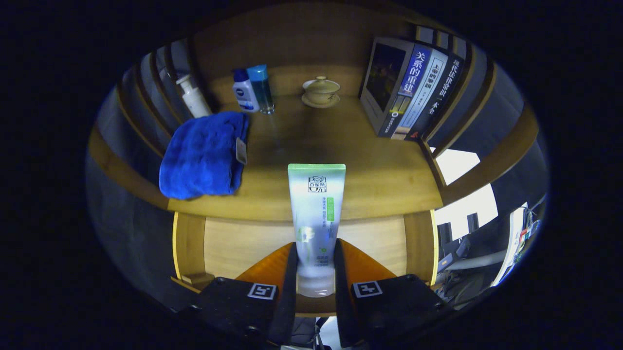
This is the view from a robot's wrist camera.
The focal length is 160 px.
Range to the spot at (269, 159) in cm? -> Approx. 27.3 cm.
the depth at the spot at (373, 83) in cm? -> Approx. 26.4 cm.
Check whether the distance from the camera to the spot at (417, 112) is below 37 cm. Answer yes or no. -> Yes.
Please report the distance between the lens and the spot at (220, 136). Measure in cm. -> Approx. 22.3 cm.
